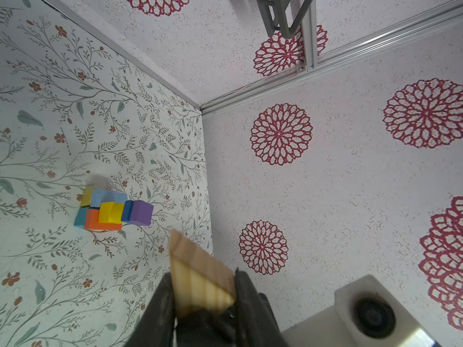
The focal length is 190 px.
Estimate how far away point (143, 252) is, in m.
0.443
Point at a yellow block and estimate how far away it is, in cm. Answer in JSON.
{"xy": [110, 208], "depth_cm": 31.2}
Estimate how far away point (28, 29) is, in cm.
32.0
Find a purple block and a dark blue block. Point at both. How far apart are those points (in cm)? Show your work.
Purple block: pixel (143, 210), depth ≈ 29.1 cm
Dark blue block: pixel (125, 218), depth ≈ 28.5 cm
Offset across the image ≈ 2.5 cm
Depth offset = 29.1 - 28.5 = 0.6 cm
Distance = √(offset across the image² + depth offset²) = √(2.5² + 0.6²) = 2.6 cm
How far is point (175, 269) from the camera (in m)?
0.082
